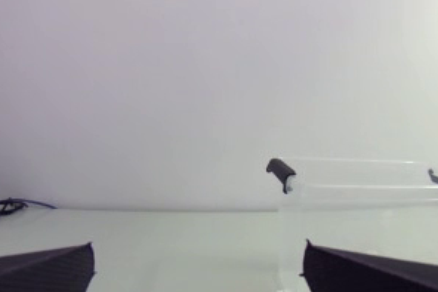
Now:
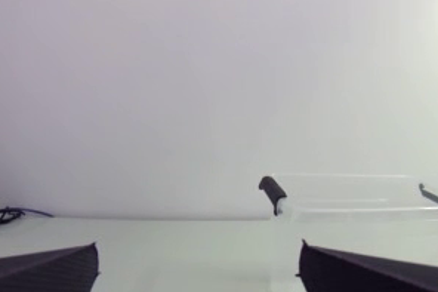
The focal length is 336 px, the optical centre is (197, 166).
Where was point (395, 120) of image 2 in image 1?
[401, 112]
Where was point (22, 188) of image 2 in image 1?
[25, 180]
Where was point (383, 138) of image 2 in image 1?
[389, 130]
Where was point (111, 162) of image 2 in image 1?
[115, 152]
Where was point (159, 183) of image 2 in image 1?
[163, 174]
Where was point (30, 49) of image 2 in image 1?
[34, 40]
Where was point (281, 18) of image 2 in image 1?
[286, 9]
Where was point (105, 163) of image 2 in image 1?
[109, 154]
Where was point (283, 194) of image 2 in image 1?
[292, 172]
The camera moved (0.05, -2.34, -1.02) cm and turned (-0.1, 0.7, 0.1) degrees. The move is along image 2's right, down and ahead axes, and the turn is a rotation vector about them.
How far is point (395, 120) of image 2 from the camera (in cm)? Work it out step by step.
Same point in image 1: (401, 112)
Lens distortion: too large to triangulate
Estimated depth ~ 80.3 cm
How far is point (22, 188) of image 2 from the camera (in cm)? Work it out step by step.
Same point in image 1: (25, 180)
Lens distortion: too large to triangulate
Estimated depth ~ 78.6 cm
